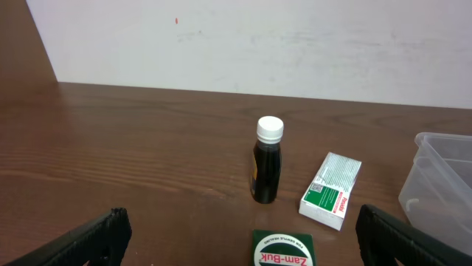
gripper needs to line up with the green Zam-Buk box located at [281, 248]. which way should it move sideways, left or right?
right
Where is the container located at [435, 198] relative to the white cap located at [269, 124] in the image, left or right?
right
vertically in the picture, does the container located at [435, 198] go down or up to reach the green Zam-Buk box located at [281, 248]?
down
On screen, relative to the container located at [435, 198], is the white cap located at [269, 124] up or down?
up
